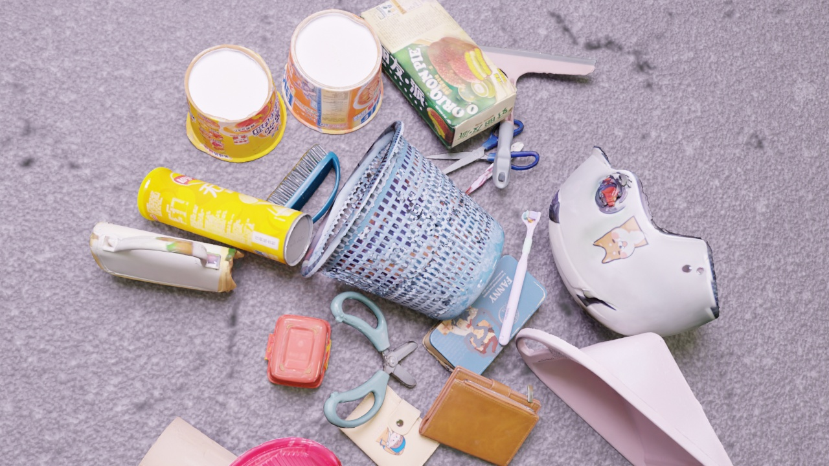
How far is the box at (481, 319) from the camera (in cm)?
81.7
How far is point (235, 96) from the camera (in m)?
0.74
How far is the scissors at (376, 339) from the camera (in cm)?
75.3
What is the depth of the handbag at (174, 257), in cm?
70.6
